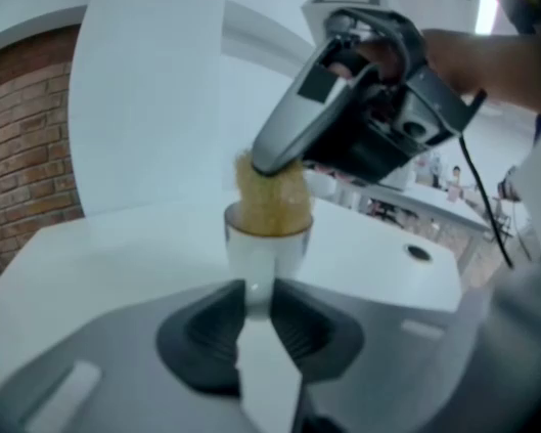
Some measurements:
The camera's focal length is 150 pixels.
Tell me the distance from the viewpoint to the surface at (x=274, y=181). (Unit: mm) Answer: 103 millimetres
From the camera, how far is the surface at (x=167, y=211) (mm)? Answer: 333 millimetres
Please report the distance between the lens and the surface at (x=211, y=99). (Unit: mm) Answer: 353 millimetres
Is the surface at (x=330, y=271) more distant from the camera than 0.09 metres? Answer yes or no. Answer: Yes
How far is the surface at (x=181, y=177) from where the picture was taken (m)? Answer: 0.40 metres
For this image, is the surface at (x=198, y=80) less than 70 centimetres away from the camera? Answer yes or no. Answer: Yes
